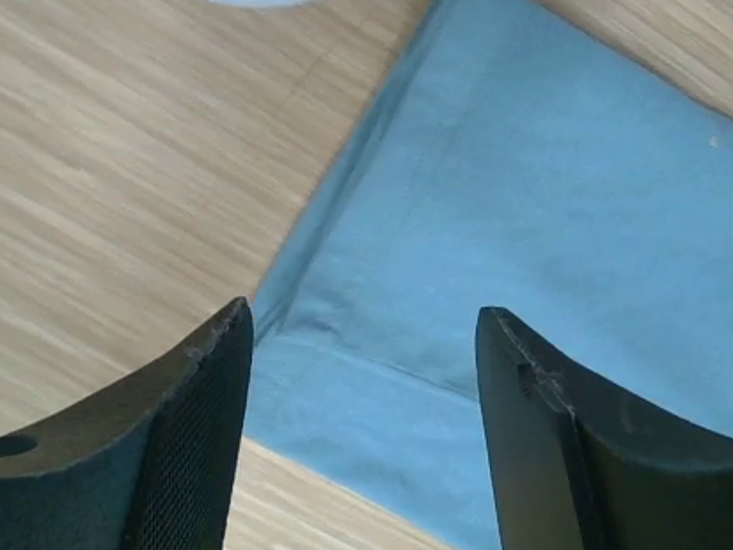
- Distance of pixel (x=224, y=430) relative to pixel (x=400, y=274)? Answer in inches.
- I'd say 7 inches.
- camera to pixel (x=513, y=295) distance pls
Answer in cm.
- Pixel (x=513, y=295) sits about 28 centimetres away.
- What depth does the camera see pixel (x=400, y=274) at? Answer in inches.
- I'd estimate 11 inches.
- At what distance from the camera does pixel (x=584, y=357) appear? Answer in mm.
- Close to 291 millimetres.
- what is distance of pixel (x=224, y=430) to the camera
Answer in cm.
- The camera is 12 centimetres from pixel (x=224, y=430).
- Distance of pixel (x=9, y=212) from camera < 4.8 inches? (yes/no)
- No
